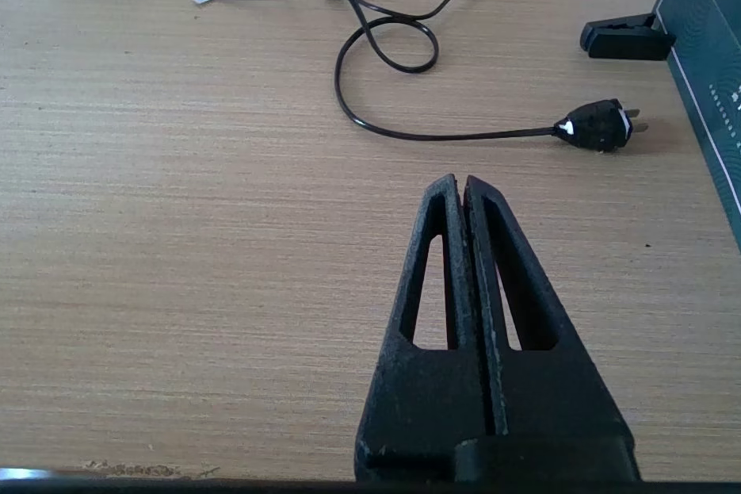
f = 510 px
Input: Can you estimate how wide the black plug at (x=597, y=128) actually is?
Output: 3.4 centimeters.
